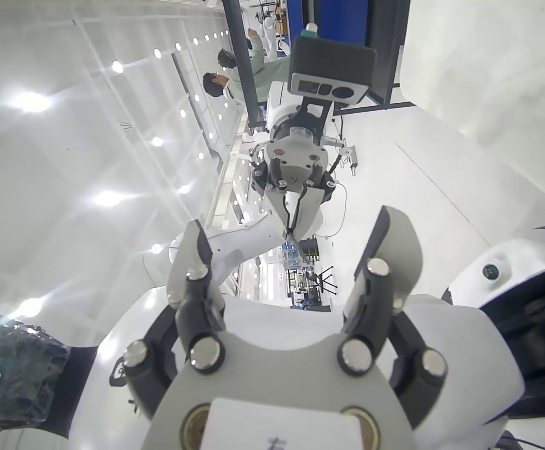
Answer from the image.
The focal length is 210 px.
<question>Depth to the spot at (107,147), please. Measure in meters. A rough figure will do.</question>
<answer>The camera is 3.28 meters from the spot at (107,147).</answer>
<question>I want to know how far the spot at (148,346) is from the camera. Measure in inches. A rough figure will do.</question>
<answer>Close to 3 inches.</answer>
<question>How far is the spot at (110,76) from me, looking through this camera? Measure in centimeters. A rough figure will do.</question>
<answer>Depth: 325 centimeters.</answer>
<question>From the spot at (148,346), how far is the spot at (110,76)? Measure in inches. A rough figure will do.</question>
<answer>I'd say 195 inches.</answer>
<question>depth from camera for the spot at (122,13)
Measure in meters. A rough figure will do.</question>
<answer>3.32 meters, roughly.</answer>
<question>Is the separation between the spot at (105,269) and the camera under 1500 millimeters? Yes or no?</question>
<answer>no</answer>
